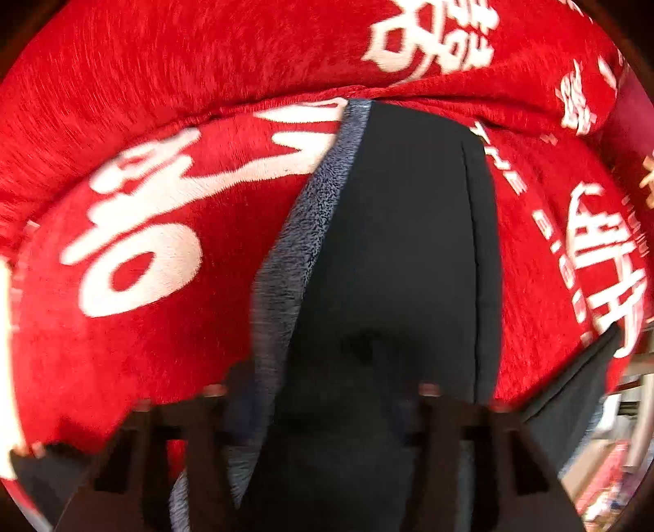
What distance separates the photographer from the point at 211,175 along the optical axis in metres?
0.187

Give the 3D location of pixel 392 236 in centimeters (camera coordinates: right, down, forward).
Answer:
(4.3, -2.7, 15.0)

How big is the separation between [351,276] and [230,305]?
2.88 inches

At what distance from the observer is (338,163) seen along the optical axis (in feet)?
0.557

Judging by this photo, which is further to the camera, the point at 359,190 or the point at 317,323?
the point at 359,190

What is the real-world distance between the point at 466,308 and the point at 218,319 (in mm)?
151

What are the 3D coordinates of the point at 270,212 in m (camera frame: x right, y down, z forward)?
(-0.037, -0.048, 0.173)

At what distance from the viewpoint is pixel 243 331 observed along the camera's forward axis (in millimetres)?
139

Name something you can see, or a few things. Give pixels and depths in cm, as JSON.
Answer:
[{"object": "pants", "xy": [401, 254], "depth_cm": 14.6}]

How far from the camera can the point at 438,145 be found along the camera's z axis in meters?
0.191

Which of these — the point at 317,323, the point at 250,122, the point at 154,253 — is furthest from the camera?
the point at 250,122

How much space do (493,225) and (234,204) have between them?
0.655 feet

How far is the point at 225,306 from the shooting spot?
0.475ft

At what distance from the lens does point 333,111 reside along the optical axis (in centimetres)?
21.7

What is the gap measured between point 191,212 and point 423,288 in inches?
6.81

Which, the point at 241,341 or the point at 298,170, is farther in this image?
the point at 298,170

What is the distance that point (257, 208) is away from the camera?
17.4 cm

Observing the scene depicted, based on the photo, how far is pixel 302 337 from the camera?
0.121 metres
